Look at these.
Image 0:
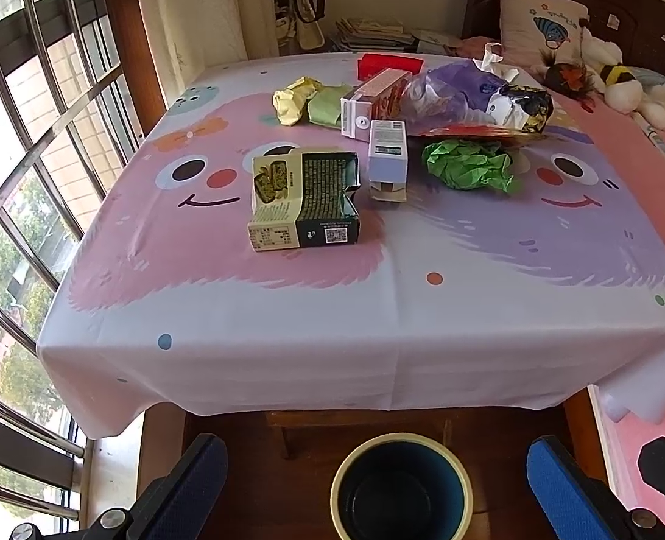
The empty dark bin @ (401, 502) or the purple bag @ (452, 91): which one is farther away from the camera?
the empty dark bin

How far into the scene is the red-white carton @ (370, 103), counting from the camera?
about 15.8 inches

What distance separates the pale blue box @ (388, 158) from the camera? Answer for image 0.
about 13.7 inches

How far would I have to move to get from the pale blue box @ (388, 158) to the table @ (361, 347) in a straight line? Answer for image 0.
about 7.2 inches

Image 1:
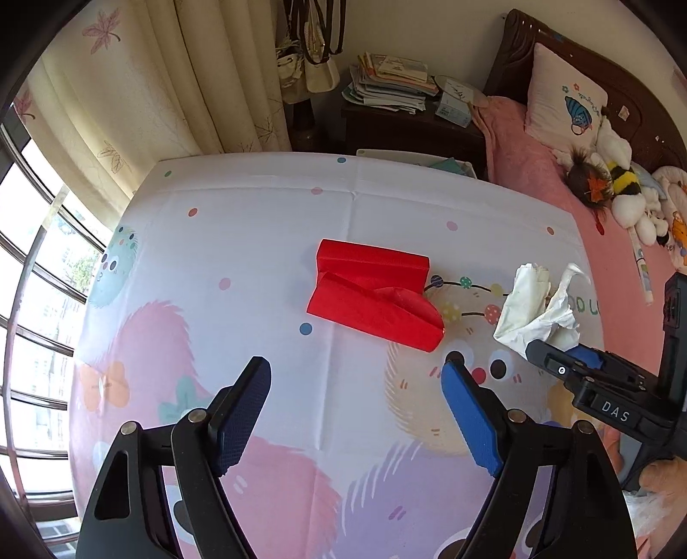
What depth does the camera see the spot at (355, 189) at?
about 11.2 inches

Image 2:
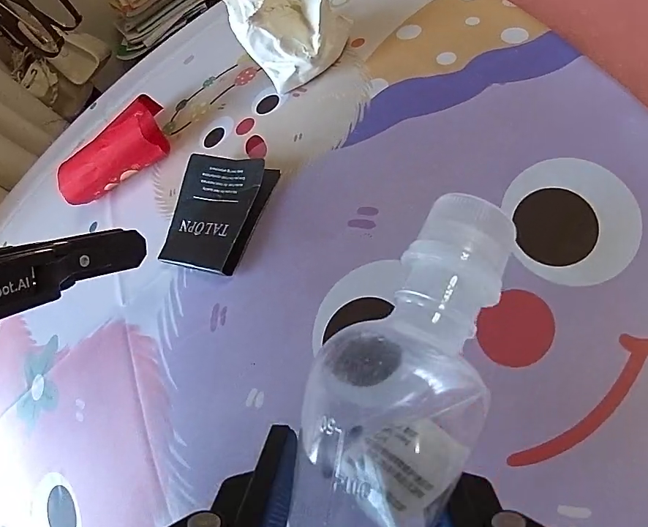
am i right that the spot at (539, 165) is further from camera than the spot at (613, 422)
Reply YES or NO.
YES

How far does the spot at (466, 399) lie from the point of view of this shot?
about 3.8 inches

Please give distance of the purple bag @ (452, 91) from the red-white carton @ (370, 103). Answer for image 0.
about 4.7 inches

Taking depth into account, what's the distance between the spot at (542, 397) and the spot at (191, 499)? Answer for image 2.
about 7.1 inches

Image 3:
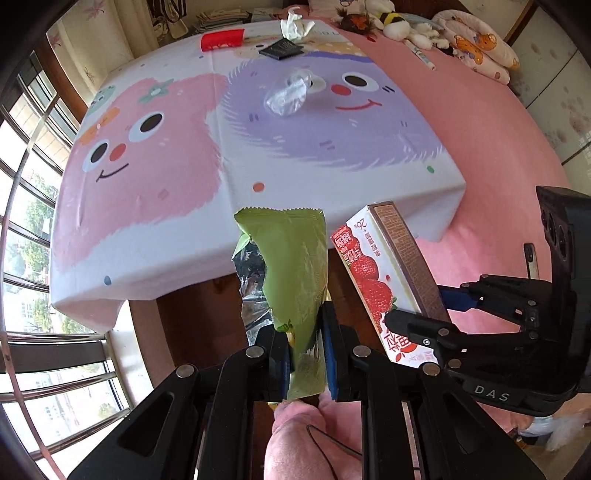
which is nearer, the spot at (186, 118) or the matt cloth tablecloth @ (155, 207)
the matt cloth tablecloth @ (155, 207)

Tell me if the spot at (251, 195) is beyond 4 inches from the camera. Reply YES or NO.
YES

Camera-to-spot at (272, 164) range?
about 9.5 inches

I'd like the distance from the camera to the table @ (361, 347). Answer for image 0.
about 10.7 inches

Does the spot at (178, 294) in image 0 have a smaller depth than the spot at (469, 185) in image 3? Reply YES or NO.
YES

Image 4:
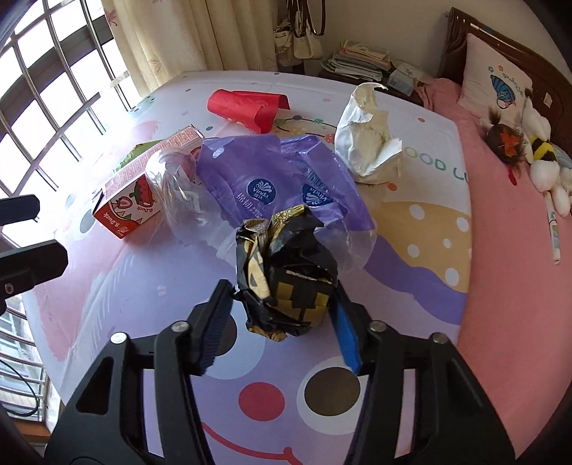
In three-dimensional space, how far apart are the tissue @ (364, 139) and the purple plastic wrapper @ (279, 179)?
about 3.2 inches

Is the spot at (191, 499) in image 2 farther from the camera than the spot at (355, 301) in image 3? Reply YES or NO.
NO

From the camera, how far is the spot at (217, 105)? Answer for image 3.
about 10.4 inches

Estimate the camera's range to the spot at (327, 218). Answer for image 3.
about 9.1 inches

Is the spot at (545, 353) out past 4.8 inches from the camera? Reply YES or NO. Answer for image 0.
YES

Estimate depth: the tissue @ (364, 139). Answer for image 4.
about 6.5 inches

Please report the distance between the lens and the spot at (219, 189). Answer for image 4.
about 6.4 inches

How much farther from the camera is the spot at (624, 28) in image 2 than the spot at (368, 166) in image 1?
2.7 inches

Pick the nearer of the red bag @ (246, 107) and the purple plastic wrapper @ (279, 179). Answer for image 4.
the purple plastic wrapper

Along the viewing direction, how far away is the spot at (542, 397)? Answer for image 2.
about 6.3 inches

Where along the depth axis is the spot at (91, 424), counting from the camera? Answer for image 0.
about 14.3 inches

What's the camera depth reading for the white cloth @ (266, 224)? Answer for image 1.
about 10.3 inches

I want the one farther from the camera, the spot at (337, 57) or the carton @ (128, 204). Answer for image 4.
the spot at (337, 57)

